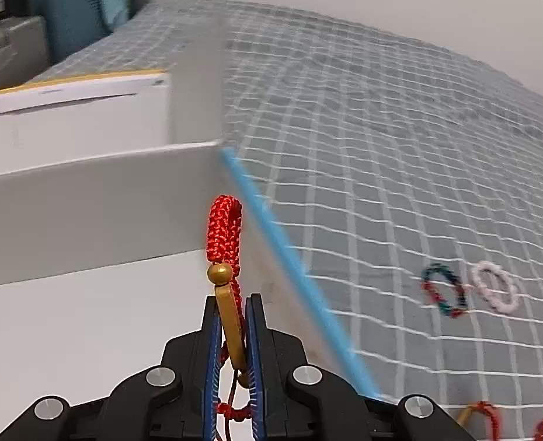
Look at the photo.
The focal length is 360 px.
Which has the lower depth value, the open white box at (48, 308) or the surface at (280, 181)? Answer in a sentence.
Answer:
Looking at the open white box at (48, 308) and the surface at (280, 181), what sits nearer the lens is the open white box at (48, 308).
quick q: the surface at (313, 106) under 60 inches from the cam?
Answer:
Yes.
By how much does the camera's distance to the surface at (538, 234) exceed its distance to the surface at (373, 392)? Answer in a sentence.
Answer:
From the camera, the surface at (538, 234) is more distant than the surface at (373, 392) by 12.9 inches.
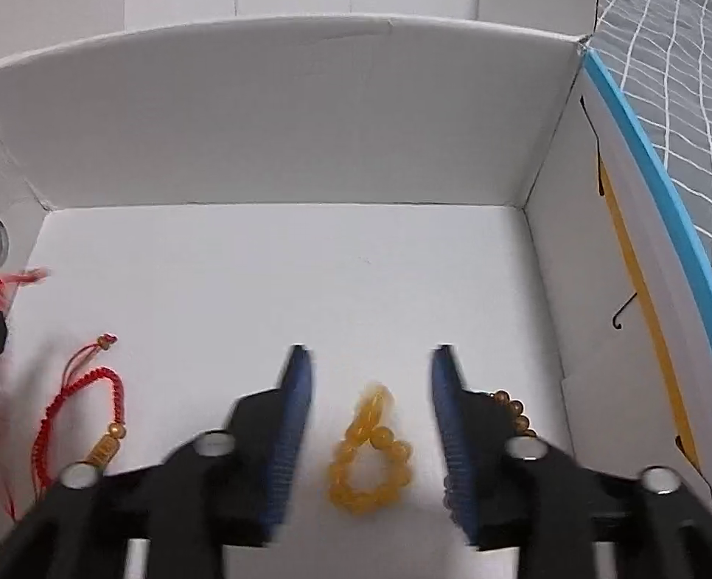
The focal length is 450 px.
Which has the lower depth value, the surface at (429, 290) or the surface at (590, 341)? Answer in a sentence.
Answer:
Looking at the surface at (429, 290) and the surface at (590, 341), what sits nearer the lens is the surface at (590, 341).
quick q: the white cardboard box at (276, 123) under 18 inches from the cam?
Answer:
Yes.
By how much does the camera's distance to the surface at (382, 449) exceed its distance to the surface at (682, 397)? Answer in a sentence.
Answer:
From the camera, the surface at (382, 449) is more distant than the surface at (682, 397) by 3.1 inches.
